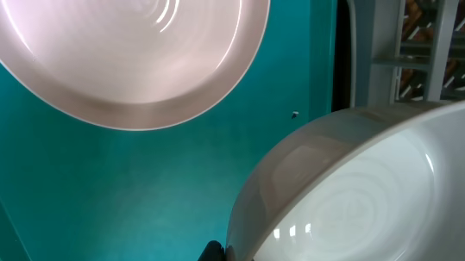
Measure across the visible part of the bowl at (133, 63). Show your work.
Physical size: about 16.1 cm
Opposite edges: (3, 65), (249, 65)
Size in the image = 249 - 3 = 246 px
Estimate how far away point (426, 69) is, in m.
0.17
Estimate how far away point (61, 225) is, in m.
0.24
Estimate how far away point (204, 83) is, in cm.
22.1
